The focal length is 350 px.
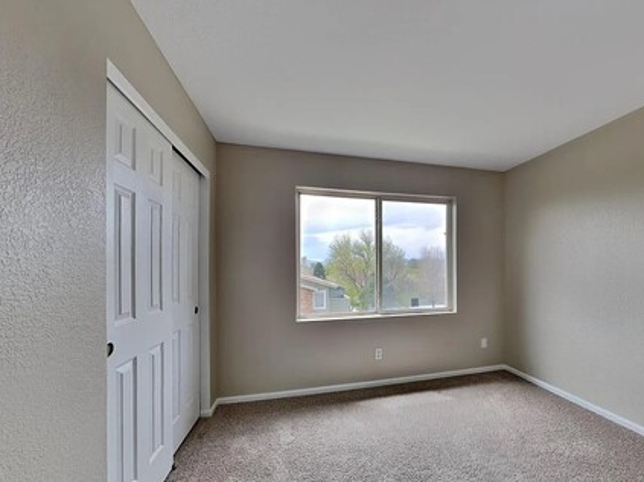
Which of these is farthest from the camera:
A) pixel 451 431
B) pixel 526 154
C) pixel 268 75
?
pixel 526 154

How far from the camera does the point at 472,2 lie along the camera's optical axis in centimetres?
141

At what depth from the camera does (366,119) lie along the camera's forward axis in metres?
2.55

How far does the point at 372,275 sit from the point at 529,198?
5.92 ft

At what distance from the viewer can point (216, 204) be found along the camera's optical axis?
10.2 feet

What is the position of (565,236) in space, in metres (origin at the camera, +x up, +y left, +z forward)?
(0.04, -2.22, 2.91)

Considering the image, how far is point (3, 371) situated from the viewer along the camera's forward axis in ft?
2.82

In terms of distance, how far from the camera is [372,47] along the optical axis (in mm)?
1740

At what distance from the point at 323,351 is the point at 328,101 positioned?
219 cm

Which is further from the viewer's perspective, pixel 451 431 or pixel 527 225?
pixel 527 225

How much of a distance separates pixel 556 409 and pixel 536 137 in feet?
7.53

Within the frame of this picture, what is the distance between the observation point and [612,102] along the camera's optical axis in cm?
220

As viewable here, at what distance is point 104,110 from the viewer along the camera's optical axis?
1.32 meters

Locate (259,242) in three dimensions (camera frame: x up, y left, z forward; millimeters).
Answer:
(-13, 527, 3177)

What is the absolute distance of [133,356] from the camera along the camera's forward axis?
1.67m

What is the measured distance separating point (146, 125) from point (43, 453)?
53.9 inches

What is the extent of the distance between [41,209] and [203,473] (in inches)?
71.7

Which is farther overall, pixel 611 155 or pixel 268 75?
pixel 611 155

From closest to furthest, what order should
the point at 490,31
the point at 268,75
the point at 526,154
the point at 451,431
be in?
the point at 490,31, the point at 268,75, the point at 451,431, the point at 526,154

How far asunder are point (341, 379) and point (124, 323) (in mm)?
2199

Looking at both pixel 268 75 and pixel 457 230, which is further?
pixel 457 230

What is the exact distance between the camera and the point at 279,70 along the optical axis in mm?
1985

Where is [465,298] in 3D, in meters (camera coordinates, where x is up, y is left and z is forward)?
(-0.62, -1.56, 3.56)
